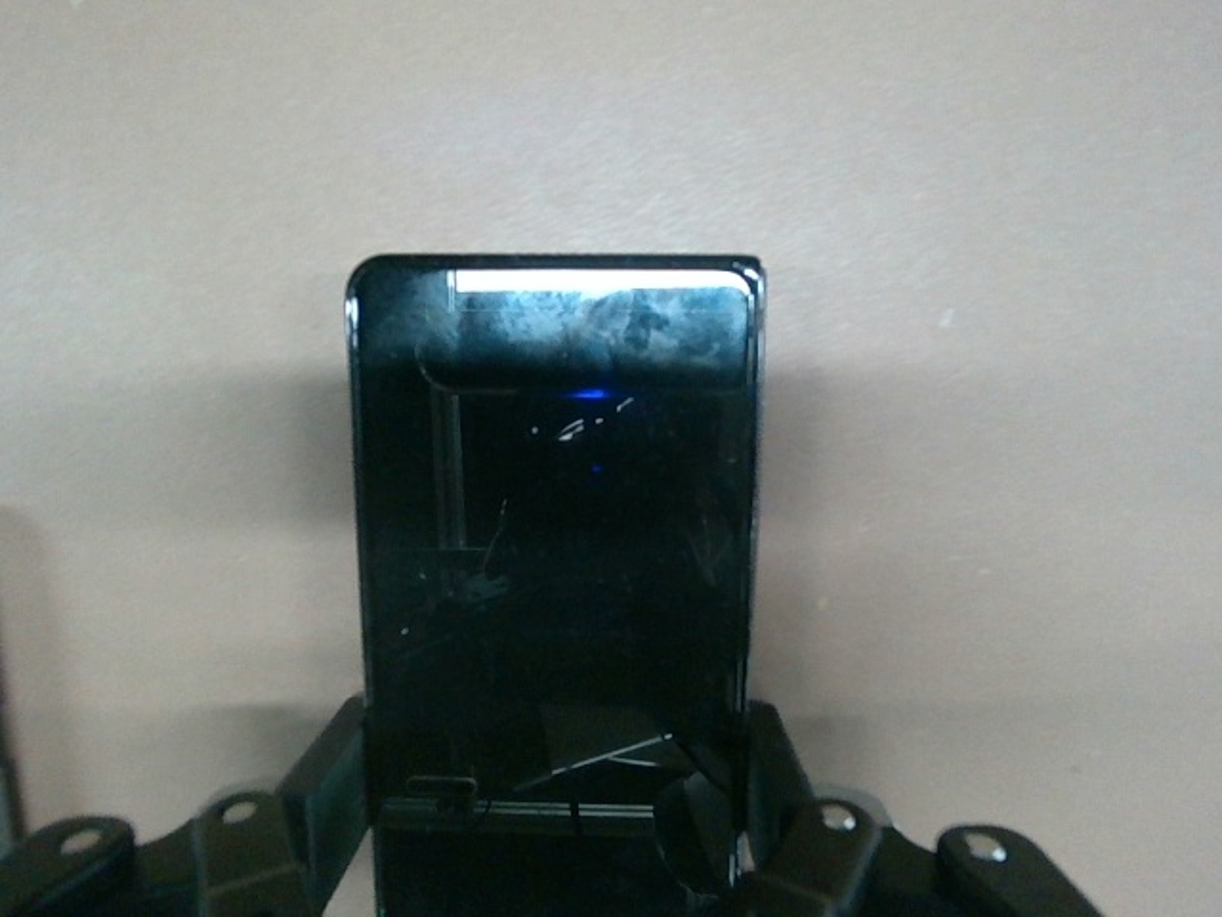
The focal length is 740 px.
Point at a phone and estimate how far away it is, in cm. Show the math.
Location: (558, 409)
Edge pixels: (361, 585), (751, 585)
Apparent size = 751 - 361 = 390 px
True size ~ 7.0 cm
Distance from the camera = focal length * true size / apparent size = 740 * 7.0 / 390 = 13.3 cm
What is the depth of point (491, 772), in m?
0.138
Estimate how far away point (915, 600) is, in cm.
14.6
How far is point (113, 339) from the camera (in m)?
0.140
